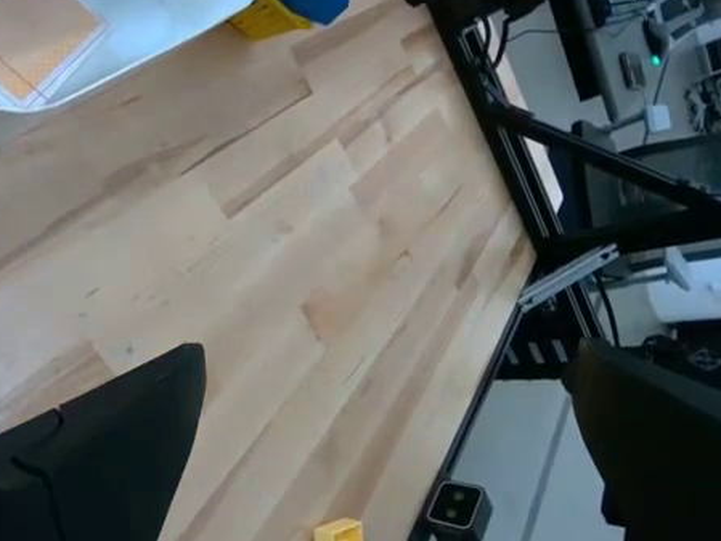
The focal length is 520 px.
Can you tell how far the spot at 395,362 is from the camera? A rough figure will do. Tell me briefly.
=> Somewhere near 49 cm.
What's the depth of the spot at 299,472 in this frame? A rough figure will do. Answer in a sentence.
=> I'd say 38 cm.
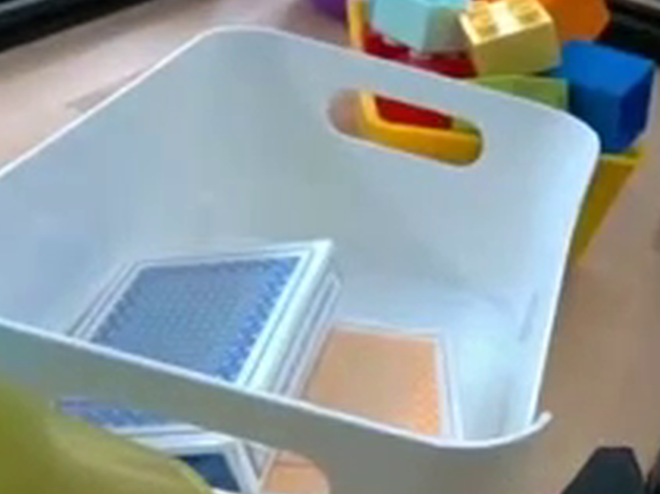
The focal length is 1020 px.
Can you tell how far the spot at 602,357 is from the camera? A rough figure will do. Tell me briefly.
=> Somewhere near 37 cm.
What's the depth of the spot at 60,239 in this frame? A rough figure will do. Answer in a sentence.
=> I'd say 29 cm.
